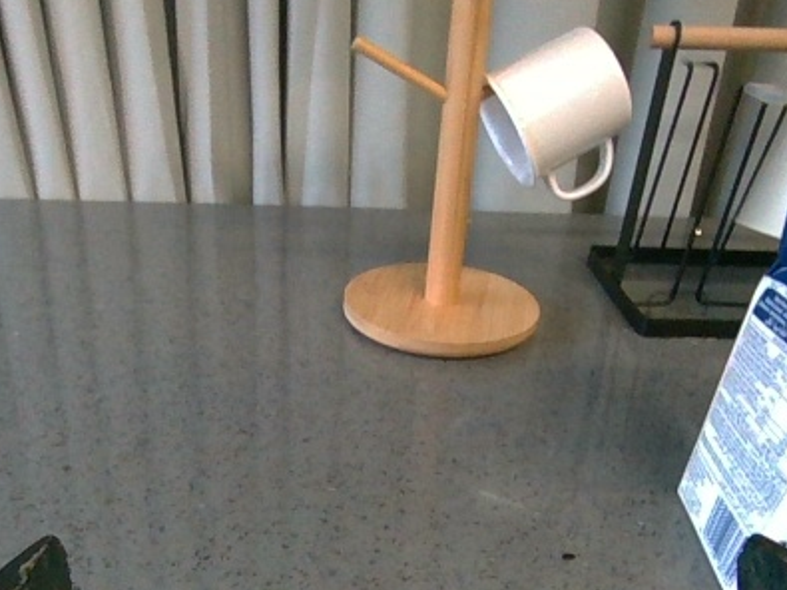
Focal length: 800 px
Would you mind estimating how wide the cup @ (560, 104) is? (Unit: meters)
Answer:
Approx. 0.084 meters
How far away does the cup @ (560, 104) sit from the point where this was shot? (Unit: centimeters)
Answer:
Approx. 44.1 centimeters
